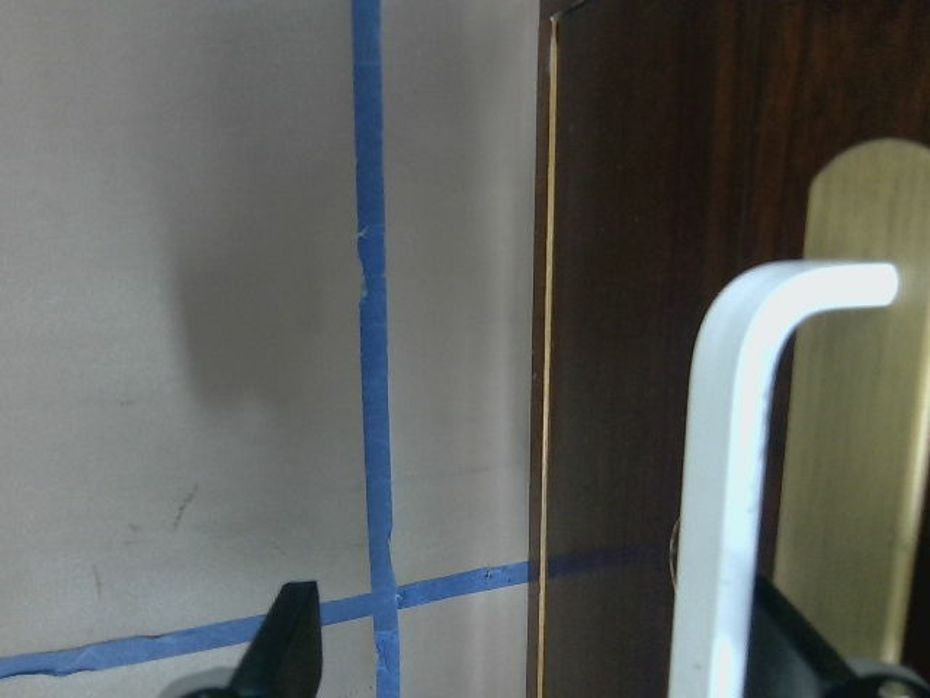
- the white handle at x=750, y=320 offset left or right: 3.4 cm to the right
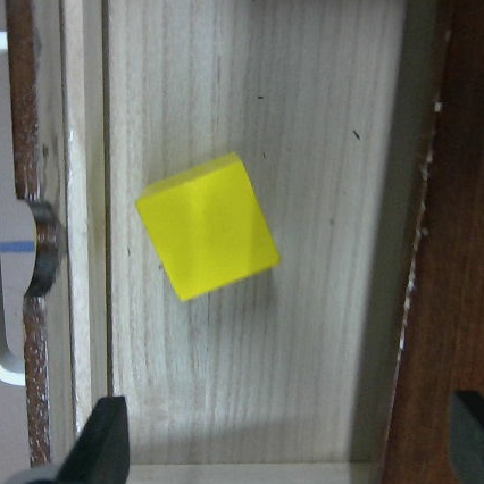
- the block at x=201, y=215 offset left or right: 3.1 cm to the left
